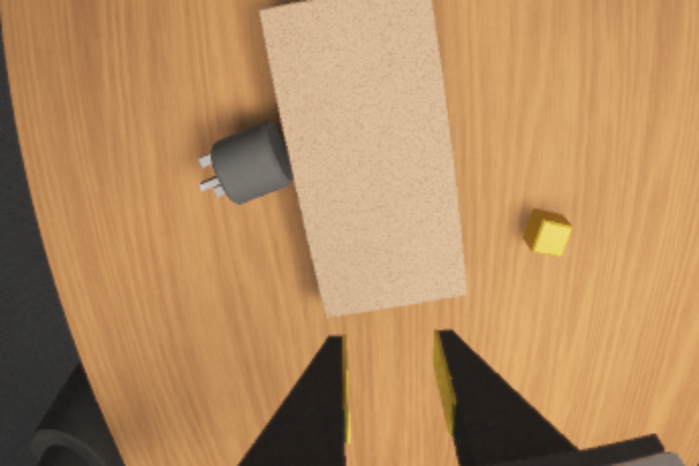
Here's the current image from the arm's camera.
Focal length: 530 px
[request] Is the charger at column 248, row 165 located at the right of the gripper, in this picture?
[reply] no
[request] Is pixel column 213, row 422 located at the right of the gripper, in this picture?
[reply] no
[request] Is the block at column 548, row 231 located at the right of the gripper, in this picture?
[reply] yes
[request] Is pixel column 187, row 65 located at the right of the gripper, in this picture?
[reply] no
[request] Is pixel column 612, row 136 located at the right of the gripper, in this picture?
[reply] yes
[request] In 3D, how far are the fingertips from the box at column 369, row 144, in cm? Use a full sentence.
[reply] Measured at the fingertips, my distance to the box at column 369, row 144 is 18.5 centimeters.
